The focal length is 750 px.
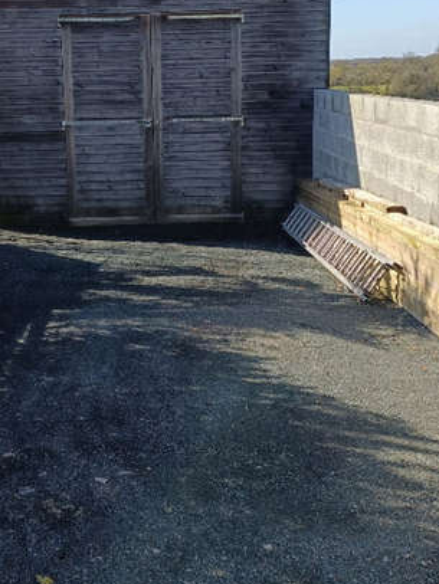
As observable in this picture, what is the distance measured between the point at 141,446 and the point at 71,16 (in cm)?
827

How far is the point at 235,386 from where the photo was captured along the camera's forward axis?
18.6 ft

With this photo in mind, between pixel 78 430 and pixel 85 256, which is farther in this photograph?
pixel 85 256

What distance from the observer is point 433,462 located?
4658 millimetres

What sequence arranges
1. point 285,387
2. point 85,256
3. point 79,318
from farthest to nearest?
point 85,256, point 79,318, point 285,387

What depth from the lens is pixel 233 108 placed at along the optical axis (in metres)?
11.6

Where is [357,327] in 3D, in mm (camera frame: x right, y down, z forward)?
(1262, 312, 7177)

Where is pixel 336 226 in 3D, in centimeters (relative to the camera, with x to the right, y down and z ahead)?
(149, -86, 987)

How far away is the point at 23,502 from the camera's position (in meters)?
4.06

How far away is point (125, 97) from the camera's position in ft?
37.4

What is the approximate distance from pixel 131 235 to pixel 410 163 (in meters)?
4.79

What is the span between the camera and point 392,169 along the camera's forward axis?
864cm

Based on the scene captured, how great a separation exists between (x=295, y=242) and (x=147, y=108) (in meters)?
3.09

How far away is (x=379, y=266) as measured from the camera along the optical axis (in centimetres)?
802

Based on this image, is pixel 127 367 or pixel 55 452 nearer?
pixel 55 452

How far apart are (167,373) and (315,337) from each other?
1590 millimetres

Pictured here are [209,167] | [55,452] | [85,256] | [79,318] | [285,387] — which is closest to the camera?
[55,452]

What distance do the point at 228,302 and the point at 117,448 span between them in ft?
11.0

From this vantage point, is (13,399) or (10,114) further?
(10,114)

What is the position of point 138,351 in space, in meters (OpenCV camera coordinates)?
(-0.68, 0.49, 6.31)

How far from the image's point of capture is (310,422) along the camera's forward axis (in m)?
5.13

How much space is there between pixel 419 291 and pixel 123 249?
456 cm

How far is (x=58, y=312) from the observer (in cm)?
734
